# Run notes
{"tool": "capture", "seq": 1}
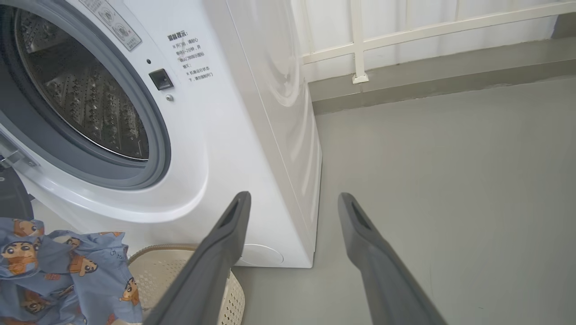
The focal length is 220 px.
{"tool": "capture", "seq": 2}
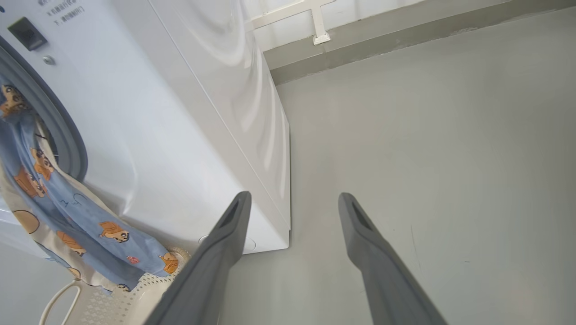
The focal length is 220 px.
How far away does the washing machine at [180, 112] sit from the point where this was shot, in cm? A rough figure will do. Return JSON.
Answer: {"estimate_cm": 21}
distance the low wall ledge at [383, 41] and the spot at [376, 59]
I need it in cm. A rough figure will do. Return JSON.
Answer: {"estimate_cm": 7}
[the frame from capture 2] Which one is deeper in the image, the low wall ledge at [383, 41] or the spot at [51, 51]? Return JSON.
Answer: {"estimate": "low wall ledge at [383, 41]"}
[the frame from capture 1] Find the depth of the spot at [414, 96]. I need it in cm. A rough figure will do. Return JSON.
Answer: {"estimate_cm": 90}
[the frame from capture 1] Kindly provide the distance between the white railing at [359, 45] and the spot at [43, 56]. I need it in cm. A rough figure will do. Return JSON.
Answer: {"estimate_cm": 97}
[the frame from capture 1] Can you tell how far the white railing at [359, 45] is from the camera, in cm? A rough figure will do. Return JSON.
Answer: {"estimate_cm": 92}
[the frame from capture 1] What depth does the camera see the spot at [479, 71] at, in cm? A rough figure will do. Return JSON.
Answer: {"estimate_cm": 81}
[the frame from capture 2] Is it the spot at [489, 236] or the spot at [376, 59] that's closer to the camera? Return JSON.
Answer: {"estimate": "spot at [489, 236]"}
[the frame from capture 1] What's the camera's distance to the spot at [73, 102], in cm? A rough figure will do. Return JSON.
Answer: {"estimate_cm": 44}
